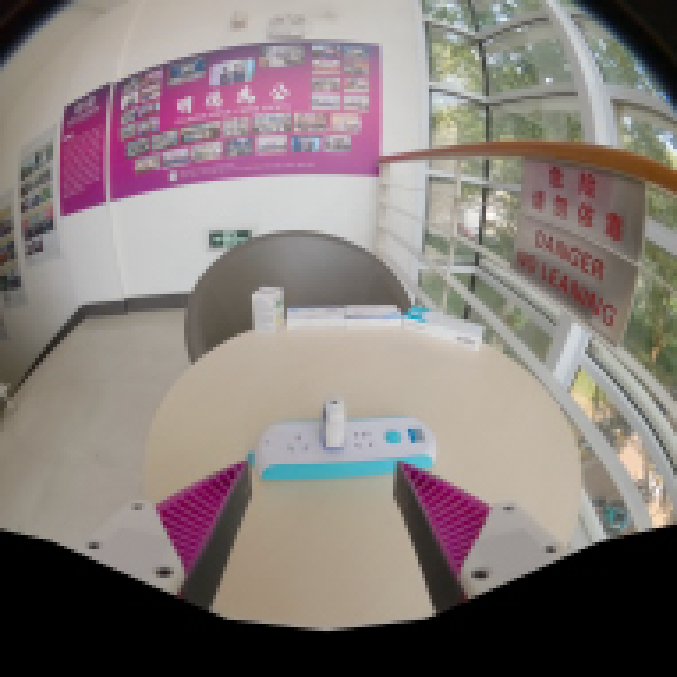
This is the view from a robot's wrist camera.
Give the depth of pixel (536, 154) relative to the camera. 49.4 centimetres
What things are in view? Table, power strip, charger, small boxes, chair, posters, railing, warning sign
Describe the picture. A gripper with two magenta-ribbed fingers faces a power strip with a white plug on a round beige table, beside large windows and a wall with posters.
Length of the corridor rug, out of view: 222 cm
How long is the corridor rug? The corridor rug is 222 cm long.
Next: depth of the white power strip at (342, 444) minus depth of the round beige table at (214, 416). -6.6 centimetres
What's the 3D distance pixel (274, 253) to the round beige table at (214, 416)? 89.5 centimetres
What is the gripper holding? The gripper isn't holding anything; its fingers are open.
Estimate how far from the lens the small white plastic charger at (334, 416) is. 27.6 centimetres
